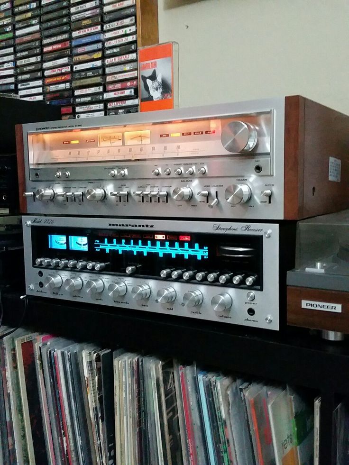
(1) I'm wondering whether the orange album cover is less wide than 10 centimetres. True or false?
Solution: True
(2) Roughly how long would you say the orange album cover is?
Solution: 10.7 centimetres
